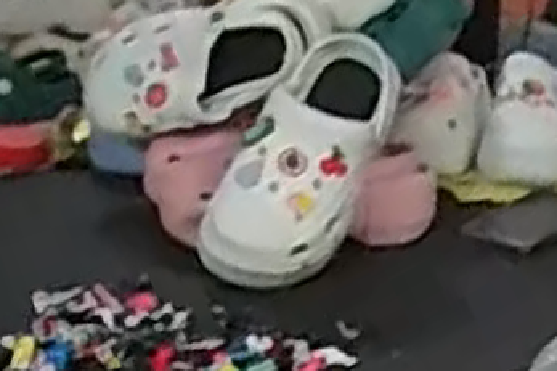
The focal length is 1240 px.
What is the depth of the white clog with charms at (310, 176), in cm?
109.9
